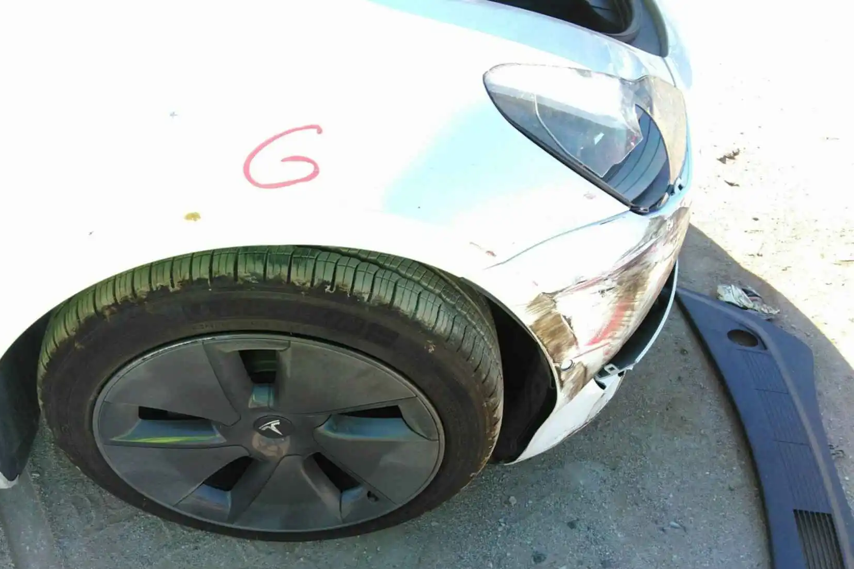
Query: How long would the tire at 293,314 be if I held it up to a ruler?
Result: 2 feet.
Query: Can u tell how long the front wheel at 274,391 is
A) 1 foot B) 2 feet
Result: B)
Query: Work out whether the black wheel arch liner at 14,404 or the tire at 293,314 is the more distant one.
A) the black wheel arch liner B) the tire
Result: A)
